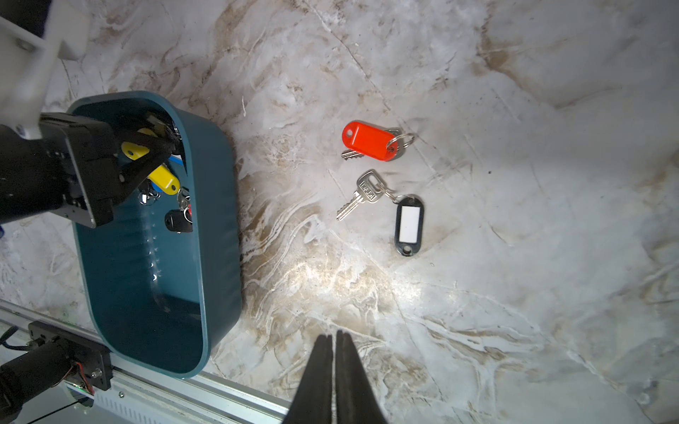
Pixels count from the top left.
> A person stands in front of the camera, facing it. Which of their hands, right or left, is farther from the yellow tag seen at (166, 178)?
left
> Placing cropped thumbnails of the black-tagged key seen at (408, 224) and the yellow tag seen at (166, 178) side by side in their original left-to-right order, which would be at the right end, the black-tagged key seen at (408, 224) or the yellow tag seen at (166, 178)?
the black-tagged key
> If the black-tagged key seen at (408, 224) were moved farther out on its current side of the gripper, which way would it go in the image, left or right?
right
